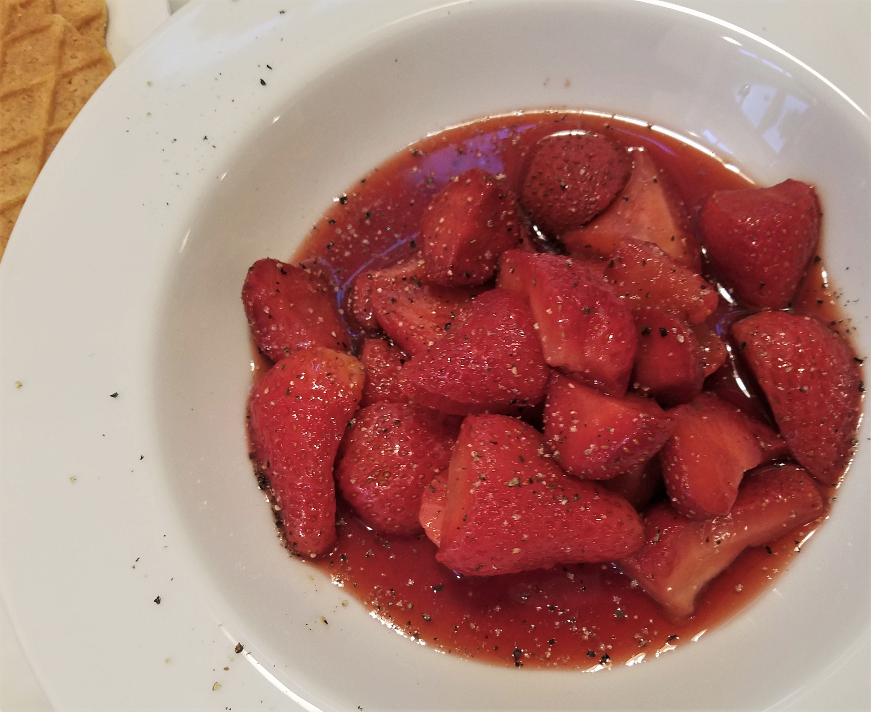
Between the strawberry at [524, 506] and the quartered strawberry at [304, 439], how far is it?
4.2 centimeters
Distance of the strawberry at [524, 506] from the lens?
13.5 centimeters
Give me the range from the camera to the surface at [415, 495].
15.0 centimeters
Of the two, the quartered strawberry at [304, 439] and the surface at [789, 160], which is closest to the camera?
the quartered strawberry at [304, 439]
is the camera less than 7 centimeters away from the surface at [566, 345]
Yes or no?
no
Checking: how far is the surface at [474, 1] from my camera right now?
16.2 centimeters
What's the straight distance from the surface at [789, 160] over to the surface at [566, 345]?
7.3 centimeters
